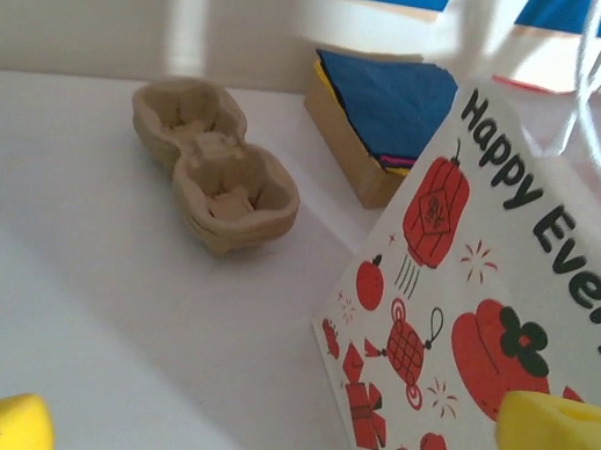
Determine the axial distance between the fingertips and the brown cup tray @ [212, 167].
Roughly 352 mm
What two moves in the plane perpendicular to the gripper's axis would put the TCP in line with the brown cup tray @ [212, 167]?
Left 54 mm / down 47 mm
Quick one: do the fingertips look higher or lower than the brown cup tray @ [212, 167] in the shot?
Lower
